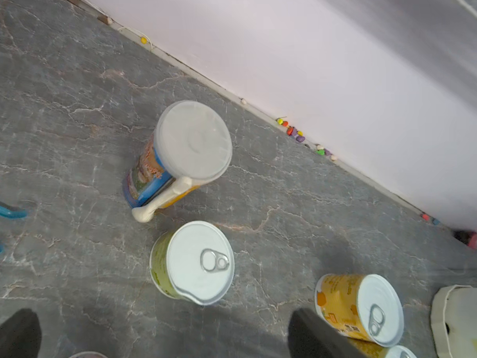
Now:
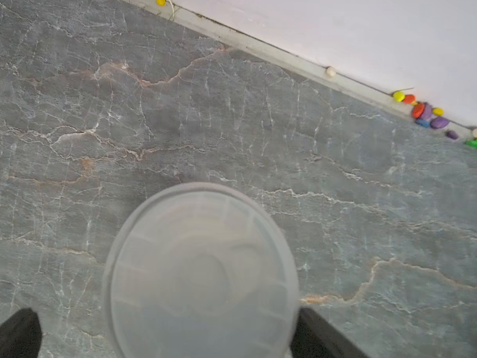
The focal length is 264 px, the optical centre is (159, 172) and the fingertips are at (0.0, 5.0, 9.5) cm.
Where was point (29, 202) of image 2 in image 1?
[51, 149]
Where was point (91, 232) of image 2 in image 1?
[96, 174]
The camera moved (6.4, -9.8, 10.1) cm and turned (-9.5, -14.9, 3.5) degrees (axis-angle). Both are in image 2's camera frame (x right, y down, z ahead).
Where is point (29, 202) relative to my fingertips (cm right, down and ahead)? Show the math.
Match in image 1: (51, 149)
Lens distortion: small
Without the rotation = (51, 149) rotated by (9.5, 14.9, -3.5) degrees = (121, 111)
Shift in x = 121 - 29 = 92 px
Pixels from centre = 121 - 159 = -38 px
Depth = (focal length * move right - pixels from centre * move ahead) / shift = (264 * 6.4 - (-38) * 10.1) / 92 = (1689.6 - (-383.8)) / 92 = 2073.4 / 92 = 22.5 cm
Right of the camera ~ -11.1 cm
Down from the camera ~ 2.3 cm
Offset = (right, down, depth) - fingertips = (-11.1, 2.3, 22.5) - (0.0, 5.0, 9.5) = (-11.1, -2.7, 13.0) cm
If I closed now, would that point be between the fingertips? no
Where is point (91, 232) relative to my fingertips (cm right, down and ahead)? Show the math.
Match in image 1: (96, 174)
Lens distortion: small
Without the rotation = (96, 174) rotated by (9.5, 14.9, -3.5) degrees = (165, 132)
Shift in y = 132 - 232 = -100 px
Pixels from centre = 132 - 172 = -40 px
Depth = (focal length * move down - pixels from centre * move ahead) / shift = (264 * (-9.8) - (-40) * 10.1) / (-100) = (-2587.2 - (-404)) / (-100) = -2183.2 / (-100) = 21.8 cm
Right of the camera ~ -5.7 cm
Down from the camera ~ 4.7 cm
Offset = (right, down, depth) - fingertips = (-5.7, 4.7, 21.8) - (0.0, 5.0, 9.5) = (-5.7, -0.3, 12.3) cm
If I closed now, would that point be between the fingertips? no
